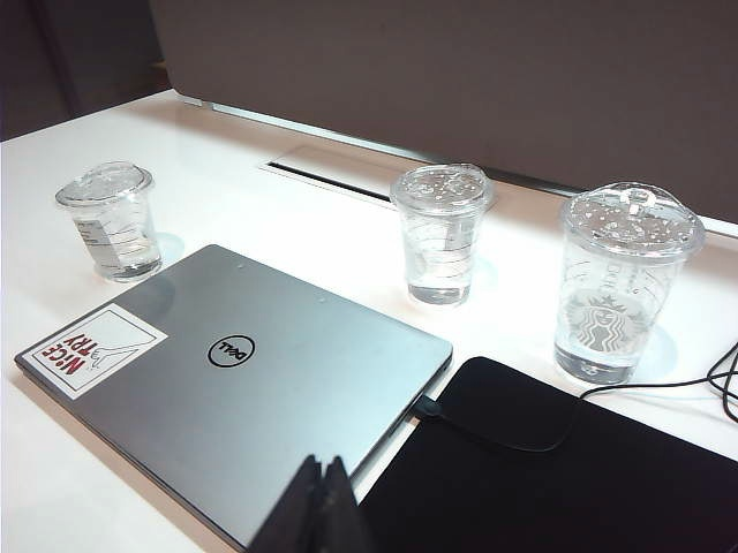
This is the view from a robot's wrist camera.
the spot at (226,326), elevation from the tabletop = 0.018 m.
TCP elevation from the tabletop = 0.249 m.
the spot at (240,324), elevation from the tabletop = 0.018 m.
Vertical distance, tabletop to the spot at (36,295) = 0.000 m.
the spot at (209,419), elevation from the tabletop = 0.017 m.
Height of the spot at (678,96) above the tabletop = 0.154 m.
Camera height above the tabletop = 0.334 m.
